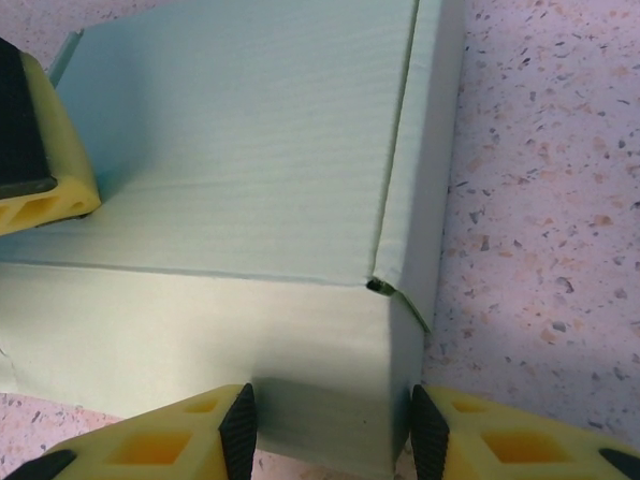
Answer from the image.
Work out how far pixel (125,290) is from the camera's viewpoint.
10.4 cm.
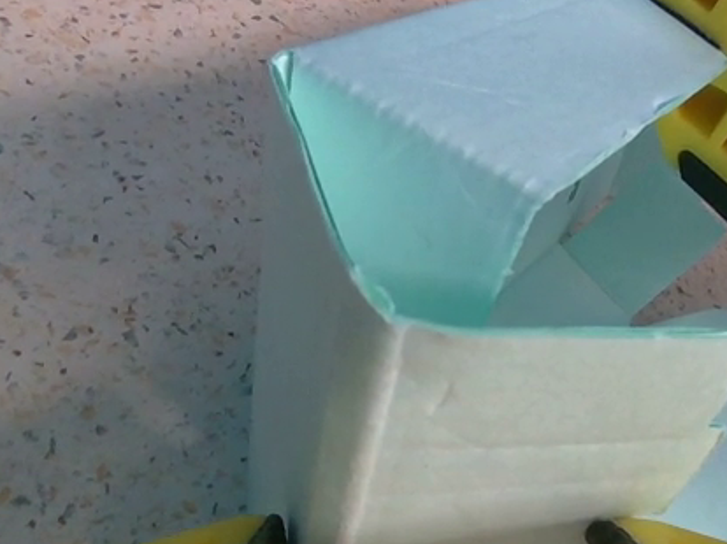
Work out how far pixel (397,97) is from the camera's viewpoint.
8.5 cm.
